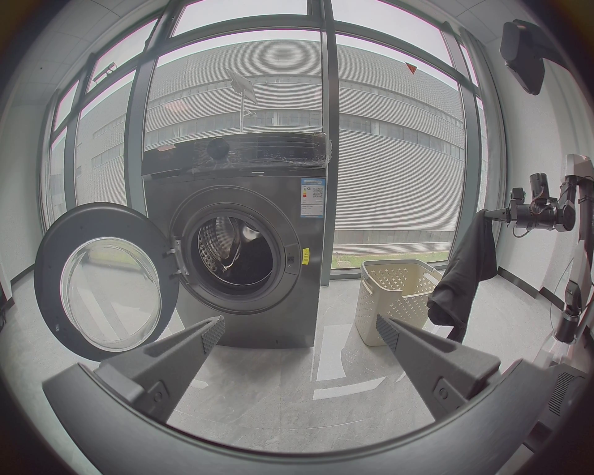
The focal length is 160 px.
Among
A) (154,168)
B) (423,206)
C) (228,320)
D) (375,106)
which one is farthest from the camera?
(423,206)

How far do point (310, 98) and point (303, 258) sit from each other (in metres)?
1.06

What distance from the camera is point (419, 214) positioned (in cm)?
115.9

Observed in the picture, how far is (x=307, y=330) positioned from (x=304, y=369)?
173 mm

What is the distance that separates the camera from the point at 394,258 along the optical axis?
1273 millimetres

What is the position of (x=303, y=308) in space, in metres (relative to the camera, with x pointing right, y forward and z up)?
(0.024, 0.559, -0.262)

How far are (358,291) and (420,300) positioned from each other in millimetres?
548

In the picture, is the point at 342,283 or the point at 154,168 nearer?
the point at 154,168

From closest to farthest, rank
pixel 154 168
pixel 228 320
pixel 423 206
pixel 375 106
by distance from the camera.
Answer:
pixel 154 168 < pixel 228 320 < pixel 375 106 < pixel 423 206

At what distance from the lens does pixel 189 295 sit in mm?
521

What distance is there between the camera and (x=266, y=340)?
606 mm

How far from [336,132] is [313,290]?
868 millimetres

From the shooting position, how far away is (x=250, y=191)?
42.3 centimetres

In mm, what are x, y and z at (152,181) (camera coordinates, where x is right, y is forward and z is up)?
(-458, 390, 177)

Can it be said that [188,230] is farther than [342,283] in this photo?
No

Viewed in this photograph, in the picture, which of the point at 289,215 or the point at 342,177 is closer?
the point at 289,215

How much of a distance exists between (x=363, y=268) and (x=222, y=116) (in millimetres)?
1258

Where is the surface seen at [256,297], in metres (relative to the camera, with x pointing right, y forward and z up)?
(-0.142, 0.536, -0.211)

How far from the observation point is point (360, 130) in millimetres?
932

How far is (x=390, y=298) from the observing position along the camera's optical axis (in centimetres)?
52.7

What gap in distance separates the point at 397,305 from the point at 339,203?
75.9 centimetres

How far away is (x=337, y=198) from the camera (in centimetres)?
108.2

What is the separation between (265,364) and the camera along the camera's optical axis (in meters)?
0.57
